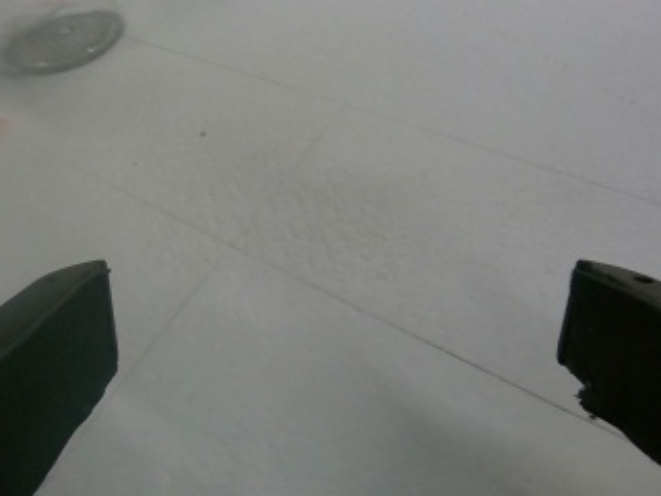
> Depth order question: does pixel <395, 472> come after the jar @ <52, 32> going away from the camera? Reply YES or NO.
NO
> Give an estimate of the distance between the jar @ <52, 32> and pixel <145, 325>. [inches]
8.8 inches
> Quick one: depth of pixel <500, 362> (inches)?
5.8 inches
